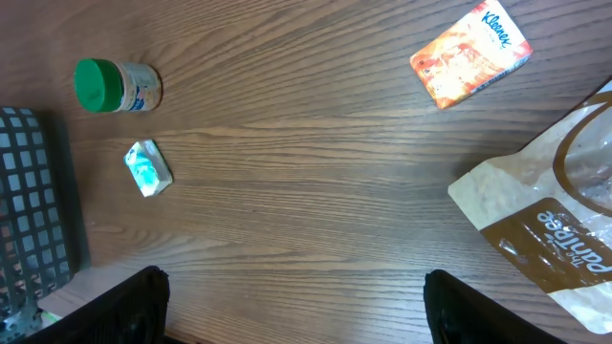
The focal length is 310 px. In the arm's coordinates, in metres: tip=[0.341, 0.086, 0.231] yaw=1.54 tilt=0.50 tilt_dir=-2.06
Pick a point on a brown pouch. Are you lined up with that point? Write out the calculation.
Brown pouch: at (532, 197)
Going straight down, the gripper lands at: (412, 160)
Gap right in the picture ≈ 0.090 m
Gap up in the picture ≈ -0.011 m
Picture right, in the arm's axes = (cos(yaw), sin(yaw)) = (cos(1.54), sin(1.54)) = (0.031, 1.000)
Picture up, in the arm's axes = (-sin(yaw), cos(yaw)) = (-1.000, 0.031)
Move = gap right × picture right + gap up × picture up = 0.090 × (0.031, 1.000) + (-0.011) × (-1.000, 0.031) = (0.014, 0.090) m
Target = tip + move = (0.341, 0.086) + (0.014, 0.090) = (0.355, 0.176) m
Length of the move = √(0.014² + 0.090²) = 0.091 m
Lined up (within 0.02 m)? 0.091 ≥ 0.02, so no
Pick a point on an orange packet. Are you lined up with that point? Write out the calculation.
Orange packet: at (481, 49)
Going straight down, the gripper lands at: (412, 160)
Gap right in the picture ≈ 0.048 m
Gap up in the picture ≈ 0.096 m
Picture right, in the arm's axes = (cos(yaw), sin(yaw)) = (cos(1.54), sin(1.54)) = (0.031, 1.000)
Picture up, in the arm's axes = (-sin(yaw), cos(yaw)) = (-1.000, 0.031)
Move = gap right × picture right + gap up × picture up = 0.048 × (0.031, 1.000) + 0.096 × (-1.000, 0.031) = (-0.095, 0.051) m
Target = tip + move = (0.341, 0.086) + (-0.095, 0.051) = (0.246, 0.137) m
Length of the move = √((-0.095)² + 0.051²) = 0.108 m
Lined up (within 0.02 m)? 0.108 ≥ 0.02, so no
